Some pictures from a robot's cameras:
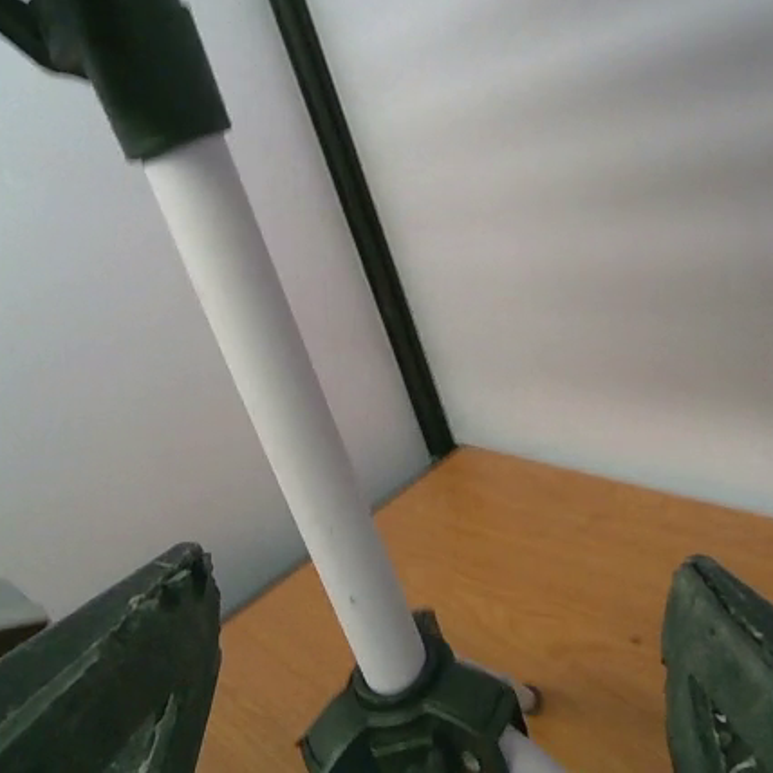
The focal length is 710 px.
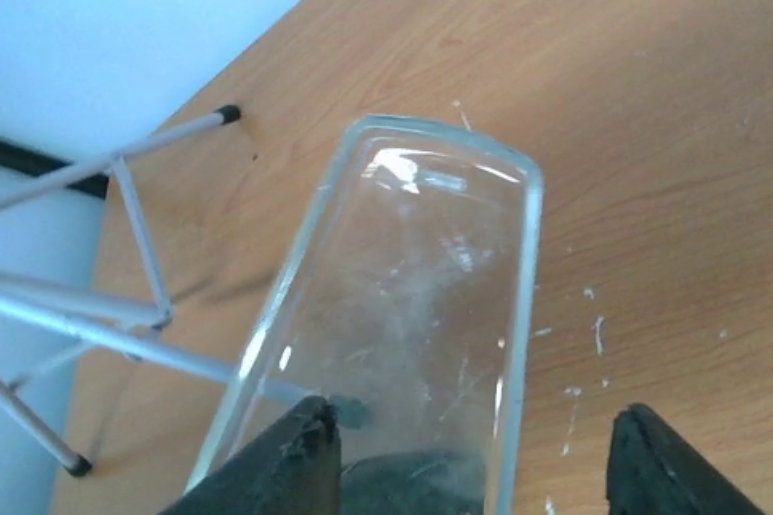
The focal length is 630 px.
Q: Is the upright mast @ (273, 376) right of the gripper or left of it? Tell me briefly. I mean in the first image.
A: My answer: left.
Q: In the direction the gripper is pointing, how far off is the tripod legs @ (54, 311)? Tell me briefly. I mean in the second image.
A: Approximately 25.2 centimetres.
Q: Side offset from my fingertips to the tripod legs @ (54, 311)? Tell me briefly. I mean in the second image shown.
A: Looks like 27.3 centimetres to the left.
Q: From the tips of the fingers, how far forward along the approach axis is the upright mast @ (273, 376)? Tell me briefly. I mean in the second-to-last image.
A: 7.8 centimetres ahead.
